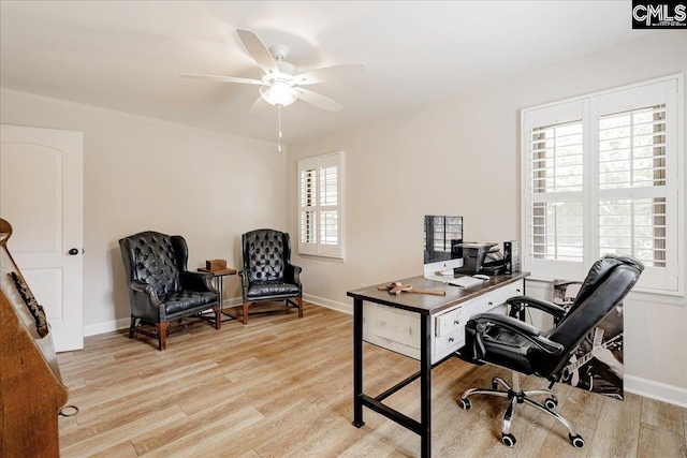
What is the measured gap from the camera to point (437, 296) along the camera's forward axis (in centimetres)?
192

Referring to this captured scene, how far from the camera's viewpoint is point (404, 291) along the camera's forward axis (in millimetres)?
2014

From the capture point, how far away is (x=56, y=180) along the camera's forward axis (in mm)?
3186

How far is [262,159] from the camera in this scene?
5141 mm

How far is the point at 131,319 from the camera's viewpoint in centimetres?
357

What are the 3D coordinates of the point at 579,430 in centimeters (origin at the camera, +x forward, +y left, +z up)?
(197, -145, -124)

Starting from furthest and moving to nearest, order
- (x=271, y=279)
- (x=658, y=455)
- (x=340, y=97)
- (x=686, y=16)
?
(x=271, y=279) > (x=340, y=97) > (x=686, y=16) > (x=658, y=455)

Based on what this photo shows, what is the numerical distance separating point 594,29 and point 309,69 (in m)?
2.11

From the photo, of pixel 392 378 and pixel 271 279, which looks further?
pixel 271 279

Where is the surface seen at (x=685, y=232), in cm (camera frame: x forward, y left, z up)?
(219, -235, -2)

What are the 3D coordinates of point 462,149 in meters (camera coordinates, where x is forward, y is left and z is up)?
(3.29, -1.22, 0.82)

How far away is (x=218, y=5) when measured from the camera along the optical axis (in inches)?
77.1

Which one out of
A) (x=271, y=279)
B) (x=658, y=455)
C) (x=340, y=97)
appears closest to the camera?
(x=658, y=455)

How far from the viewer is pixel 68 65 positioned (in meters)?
2.69

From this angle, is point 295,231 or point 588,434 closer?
point 588,434

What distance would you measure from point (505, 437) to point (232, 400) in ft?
5.86

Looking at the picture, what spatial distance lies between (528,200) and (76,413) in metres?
3.80

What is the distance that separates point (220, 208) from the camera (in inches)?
185

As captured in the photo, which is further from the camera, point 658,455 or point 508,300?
point 508,300

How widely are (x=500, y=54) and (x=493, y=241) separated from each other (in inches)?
63.9

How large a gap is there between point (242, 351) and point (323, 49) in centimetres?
281

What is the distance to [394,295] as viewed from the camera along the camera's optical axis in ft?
6.33

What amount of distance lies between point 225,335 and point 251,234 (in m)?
1.51
